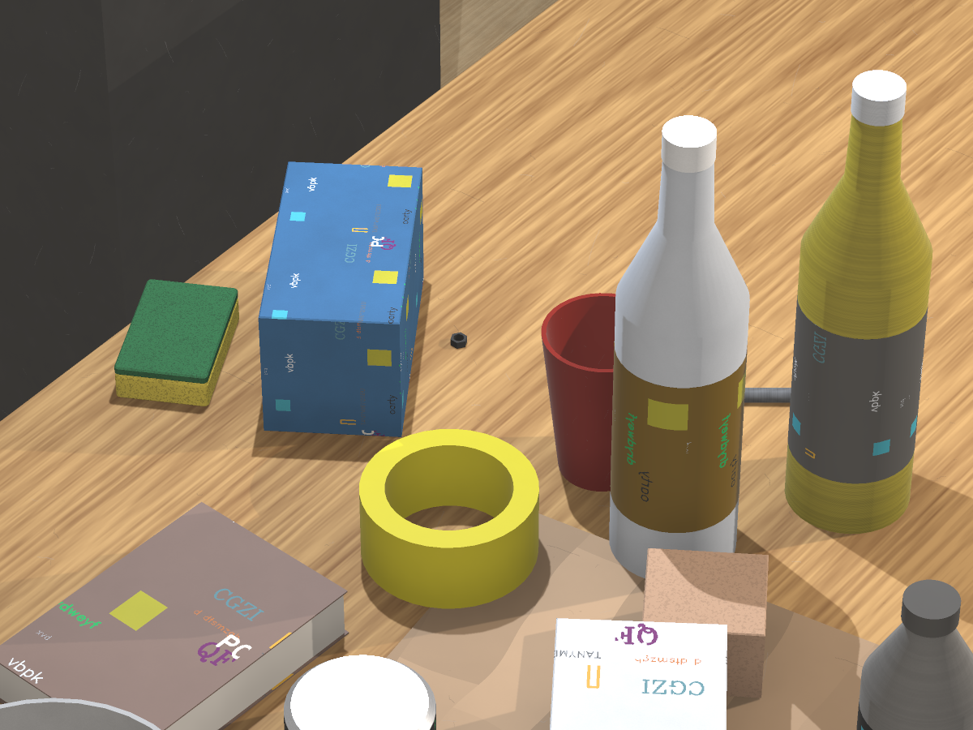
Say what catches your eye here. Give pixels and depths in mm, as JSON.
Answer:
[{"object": "box", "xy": [714, 602], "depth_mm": 2161}, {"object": "bottle", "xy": [679, 369], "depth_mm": 2143}]

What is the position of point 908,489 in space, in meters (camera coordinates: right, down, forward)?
(0.254, 0.075, 2.290)

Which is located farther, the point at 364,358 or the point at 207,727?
the point at 364,358

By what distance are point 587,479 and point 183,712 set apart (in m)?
0.322

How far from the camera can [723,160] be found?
101.29 inches

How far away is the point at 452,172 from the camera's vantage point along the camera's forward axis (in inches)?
100.87

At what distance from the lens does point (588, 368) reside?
7.349 ft

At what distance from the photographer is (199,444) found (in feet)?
7.696

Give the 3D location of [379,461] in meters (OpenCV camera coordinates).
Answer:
(-0.063, 0.057, 2.258)

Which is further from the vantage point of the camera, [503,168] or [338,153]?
[338,153]

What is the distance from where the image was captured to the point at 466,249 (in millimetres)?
2497

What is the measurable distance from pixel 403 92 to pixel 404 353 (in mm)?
1341

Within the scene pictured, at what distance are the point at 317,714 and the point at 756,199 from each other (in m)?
0.591

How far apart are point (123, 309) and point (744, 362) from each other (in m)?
1.328

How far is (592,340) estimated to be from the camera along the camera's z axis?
230.9 cm

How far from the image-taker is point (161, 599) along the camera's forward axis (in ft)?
7.179

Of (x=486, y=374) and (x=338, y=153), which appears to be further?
(x=338, y=153)

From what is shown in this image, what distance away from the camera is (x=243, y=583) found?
2199mm
